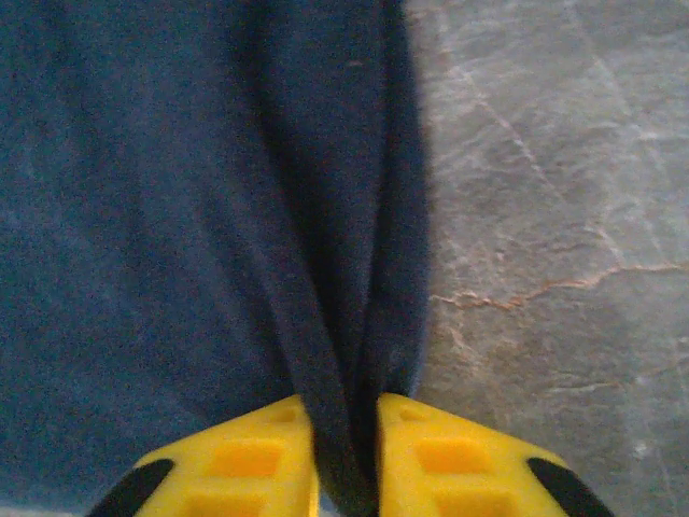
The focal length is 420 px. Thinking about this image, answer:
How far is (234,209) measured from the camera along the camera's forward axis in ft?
0.290

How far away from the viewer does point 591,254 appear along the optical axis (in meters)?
0.076

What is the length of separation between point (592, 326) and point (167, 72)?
0.100 metres

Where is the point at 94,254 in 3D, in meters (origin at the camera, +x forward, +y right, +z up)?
(0.104, -0.064, 0.000)

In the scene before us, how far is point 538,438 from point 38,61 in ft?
0.470

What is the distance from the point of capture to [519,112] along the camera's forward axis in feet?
0.249

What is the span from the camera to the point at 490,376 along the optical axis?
0.085 m

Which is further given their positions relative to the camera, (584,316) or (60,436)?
(60,436)

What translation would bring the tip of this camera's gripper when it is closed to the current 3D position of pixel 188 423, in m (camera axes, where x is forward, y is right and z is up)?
(0.009, -0.039, -0.006)

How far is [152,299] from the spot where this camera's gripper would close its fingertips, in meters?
0.054

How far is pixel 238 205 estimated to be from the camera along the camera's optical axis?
8.7 centimetres

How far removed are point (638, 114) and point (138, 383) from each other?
12.1 cm

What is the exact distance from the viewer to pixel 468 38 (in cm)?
7.7

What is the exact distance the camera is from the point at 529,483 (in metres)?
0.057

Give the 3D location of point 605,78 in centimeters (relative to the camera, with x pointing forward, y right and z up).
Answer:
(7.1, 4.3, 3.0)

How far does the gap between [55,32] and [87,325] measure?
72 millimetres

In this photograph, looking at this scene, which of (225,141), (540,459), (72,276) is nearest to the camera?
(540,459)

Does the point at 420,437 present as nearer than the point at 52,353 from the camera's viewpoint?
Yes

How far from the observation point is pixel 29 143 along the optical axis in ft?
0.347

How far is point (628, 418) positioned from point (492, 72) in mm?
69

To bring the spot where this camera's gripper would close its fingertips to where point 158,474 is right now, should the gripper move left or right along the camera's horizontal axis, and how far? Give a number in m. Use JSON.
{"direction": "left", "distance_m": 0.028}

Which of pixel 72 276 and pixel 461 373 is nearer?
pixel 461 373

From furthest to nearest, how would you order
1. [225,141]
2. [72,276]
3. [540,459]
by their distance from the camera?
[72,276] > [225,141] > [540,459]

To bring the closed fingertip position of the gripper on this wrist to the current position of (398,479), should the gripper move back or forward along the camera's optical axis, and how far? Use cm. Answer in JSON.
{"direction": "back", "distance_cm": 3.4}

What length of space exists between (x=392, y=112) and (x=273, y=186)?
2.8 centimetres

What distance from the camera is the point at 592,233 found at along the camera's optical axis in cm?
7.5

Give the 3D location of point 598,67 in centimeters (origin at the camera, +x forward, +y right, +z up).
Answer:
(7.1, 4.2, 3.2)
